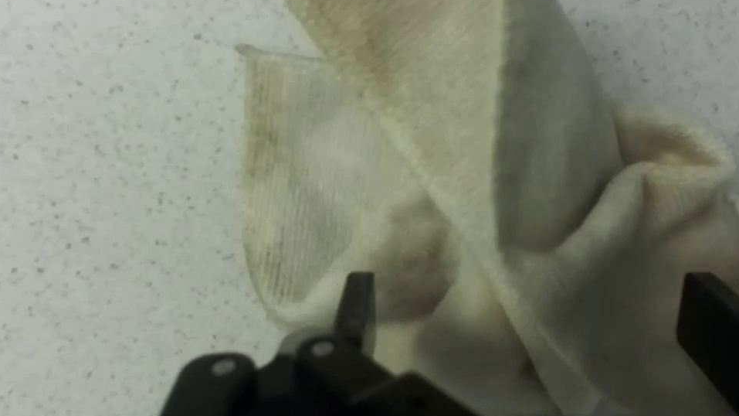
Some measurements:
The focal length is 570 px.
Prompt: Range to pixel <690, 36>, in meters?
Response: 0.175 m

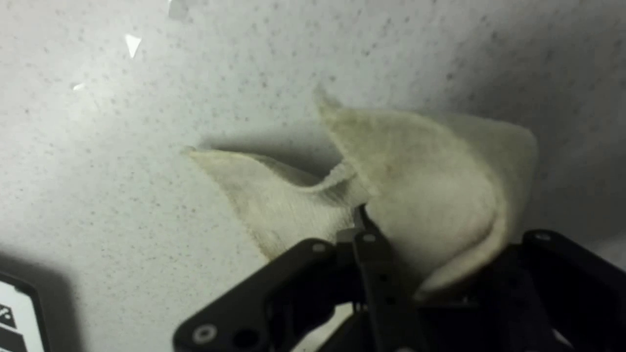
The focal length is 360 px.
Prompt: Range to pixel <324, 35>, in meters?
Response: 0.137 m

